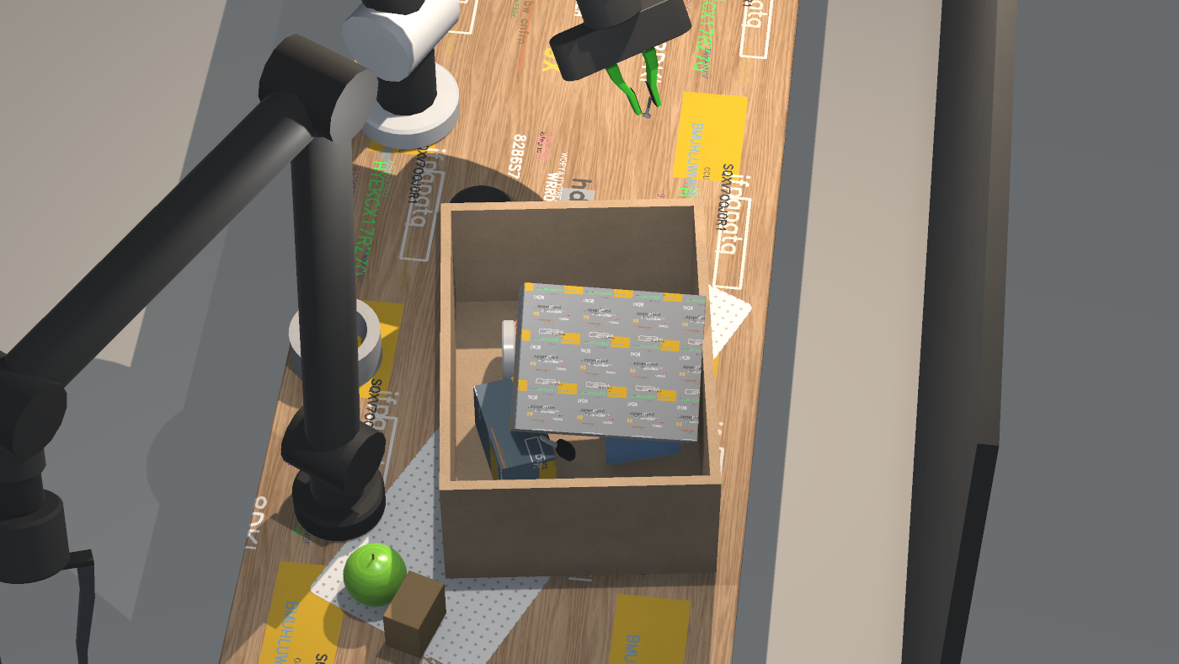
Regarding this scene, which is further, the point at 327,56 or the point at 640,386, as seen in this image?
the point at 640,386

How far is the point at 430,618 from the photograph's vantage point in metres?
3.28

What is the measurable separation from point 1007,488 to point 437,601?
4.015 feet

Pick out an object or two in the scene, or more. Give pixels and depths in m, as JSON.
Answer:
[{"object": "box", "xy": [414, 614], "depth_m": 3.261}]

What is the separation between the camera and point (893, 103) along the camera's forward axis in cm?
469.7

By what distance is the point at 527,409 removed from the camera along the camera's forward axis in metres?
3.32

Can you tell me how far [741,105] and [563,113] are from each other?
22.2 cm

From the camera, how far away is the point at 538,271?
140.05 inches

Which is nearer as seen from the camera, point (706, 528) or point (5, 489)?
point (5, 489)

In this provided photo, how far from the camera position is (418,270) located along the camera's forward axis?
11.915ft

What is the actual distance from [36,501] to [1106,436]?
190.1 centimetres

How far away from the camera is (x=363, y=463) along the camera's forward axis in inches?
130.50

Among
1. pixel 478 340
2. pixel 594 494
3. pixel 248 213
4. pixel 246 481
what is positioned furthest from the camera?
pixel 248 213

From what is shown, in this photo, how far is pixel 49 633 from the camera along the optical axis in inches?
161.57

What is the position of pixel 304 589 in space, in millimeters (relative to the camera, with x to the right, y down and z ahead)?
(-315, 284, 3353)

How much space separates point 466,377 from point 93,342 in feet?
2.48

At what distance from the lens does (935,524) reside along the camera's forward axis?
346.1 cm

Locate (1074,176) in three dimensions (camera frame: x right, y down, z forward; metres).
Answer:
(0.734, -0.235, 4.604)
